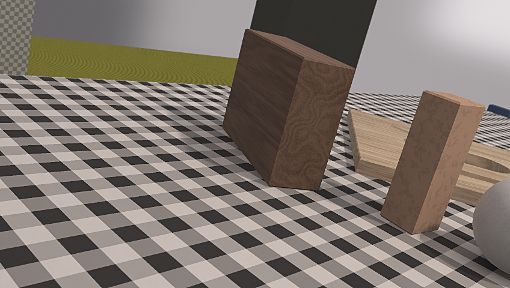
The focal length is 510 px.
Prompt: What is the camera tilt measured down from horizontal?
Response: 16°

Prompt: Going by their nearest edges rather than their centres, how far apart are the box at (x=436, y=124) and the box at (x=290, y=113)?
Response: 2.9 centimeters

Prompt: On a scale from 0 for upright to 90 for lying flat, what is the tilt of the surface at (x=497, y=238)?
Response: 13°

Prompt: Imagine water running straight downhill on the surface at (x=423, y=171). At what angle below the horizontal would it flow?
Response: 90°

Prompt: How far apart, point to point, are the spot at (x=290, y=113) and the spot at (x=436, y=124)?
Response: 6.0 centimeters

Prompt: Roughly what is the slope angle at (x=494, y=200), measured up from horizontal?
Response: 65°

